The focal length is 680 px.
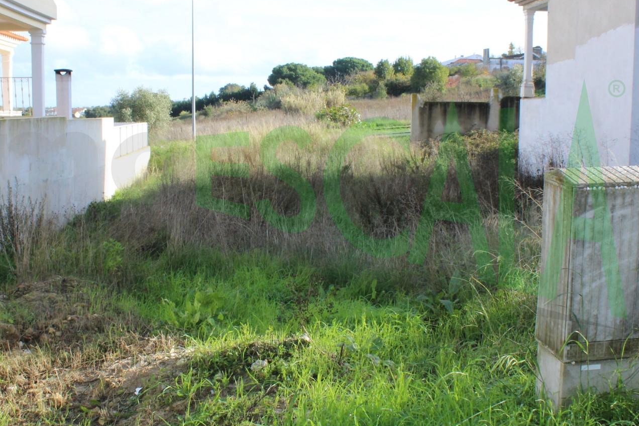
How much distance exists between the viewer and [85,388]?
15.2 ft

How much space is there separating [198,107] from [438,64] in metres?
15.6

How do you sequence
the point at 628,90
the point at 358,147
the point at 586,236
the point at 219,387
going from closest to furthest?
the point at 586,236
the point at 219,387
the point at 628,90
the point at 358,147

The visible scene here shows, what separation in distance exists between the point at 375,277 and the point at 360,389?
3215 millimetres

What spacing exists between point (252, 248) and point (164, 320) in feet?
8.97

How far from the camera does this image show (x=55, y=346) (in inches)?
210

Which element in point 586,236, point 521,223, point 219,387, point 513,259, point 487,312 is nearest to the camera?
point 586,236

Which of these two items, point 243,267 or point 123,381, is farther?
point 243,267

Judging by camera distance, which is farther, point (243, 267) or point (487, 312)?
point (243, 267)

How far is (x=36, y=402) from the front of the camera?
4.31 metres

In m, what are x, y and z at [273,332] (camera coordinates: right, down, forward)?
(-0.38, 0.98, 5.55)

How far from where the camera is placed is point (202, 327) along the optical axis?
5.72 meters

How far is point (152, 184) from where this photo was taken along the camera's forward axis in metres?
14.5

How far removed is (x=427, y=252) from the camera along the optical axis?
25.7 feet

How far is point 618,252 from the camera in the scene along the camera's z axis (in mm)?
3664

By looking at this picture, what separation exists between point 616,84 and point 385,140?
251 inches

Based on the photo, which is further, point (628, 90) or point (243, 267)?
point (628, 90)

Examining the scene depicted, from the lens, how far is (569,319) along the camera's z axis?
3.65 m

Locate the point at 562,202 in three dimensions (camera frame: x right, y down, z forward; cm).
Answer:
(128, -5, 362)

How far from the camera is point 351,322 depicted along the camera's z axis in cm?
593

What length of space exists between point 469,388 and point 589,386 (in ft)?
2.08

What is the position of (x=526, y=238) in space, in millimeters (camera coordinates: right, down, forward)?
(2237, 274, 7434)

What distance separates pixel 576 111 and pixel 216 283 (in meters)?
8.64
